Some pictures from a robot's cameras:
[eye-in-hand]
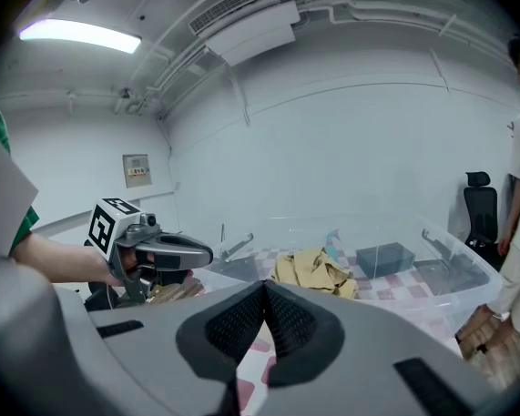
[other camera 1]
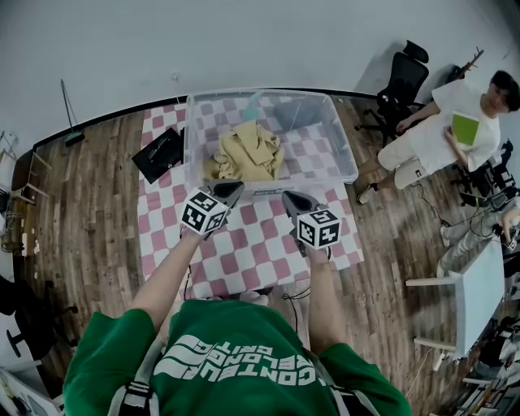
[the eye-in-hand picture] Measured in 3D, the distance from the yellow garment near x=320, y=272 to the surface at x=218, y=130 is 2.13 m.
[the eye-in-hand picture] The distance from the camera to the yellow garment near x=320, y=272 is 0.33 m.
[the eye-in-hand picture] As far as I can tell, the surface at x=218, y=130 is 1.83 m from the camera.
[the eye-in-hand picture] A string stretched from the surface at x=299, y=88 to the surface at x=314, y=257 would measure 1.80 m.
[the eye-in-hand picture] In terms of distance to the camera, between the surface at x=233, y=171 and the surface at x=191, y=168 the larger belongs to the surface at x=191, y=168.
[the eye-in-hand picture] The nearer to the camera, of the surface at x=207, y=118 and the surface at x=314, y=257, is the surface at x=314, y=257.
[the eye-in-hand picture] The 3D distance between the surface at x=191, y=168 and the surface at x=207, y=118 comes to 0.86 m.
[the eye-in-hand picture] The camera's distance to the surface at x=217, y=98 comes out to 1.71 m.
